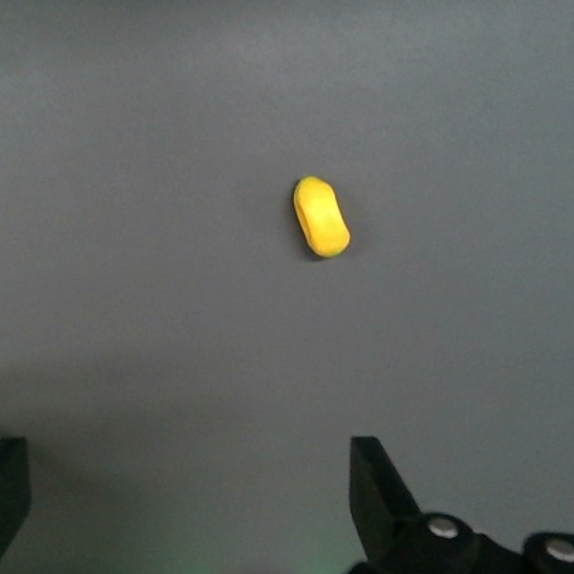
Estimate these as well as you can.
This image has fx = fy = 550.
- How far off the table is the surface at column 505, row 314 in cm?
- 0.0 cm
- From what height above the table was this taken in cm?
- 59.0 cm
